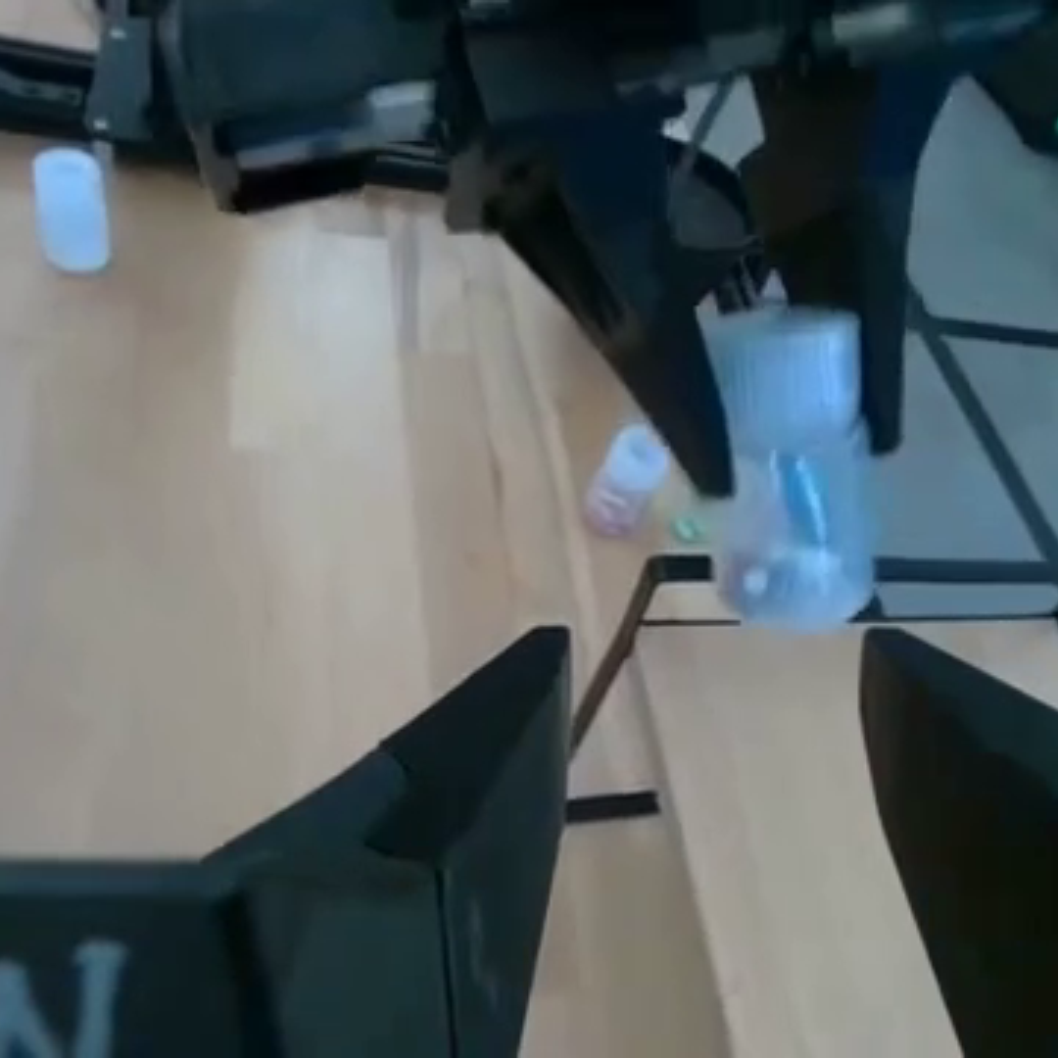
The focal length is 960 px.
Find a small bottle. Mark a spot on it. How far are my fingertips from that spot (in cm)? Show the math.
Where the fingertips would meet: pixel (712, 684), depth ≈ 10.9 cm
Small bottle: pixel (72, 180), depth ≈ 50.5 cm
Ahead = object depth − fingertip depth = 50.5 − 10.9 = 39.6 cm
Right of the fingertips ≈ -30.4 cm
Down from the fingertips ≈ -20.1 cm
Total distance = √(ahead² + right² + down²) = √(39.6² + (-30.4)² + (-20.1)²) = 53.8 cm
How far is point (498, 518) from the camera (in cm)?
53.3
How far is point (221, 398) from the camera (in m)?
0.522
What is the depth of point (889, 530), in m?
1.914
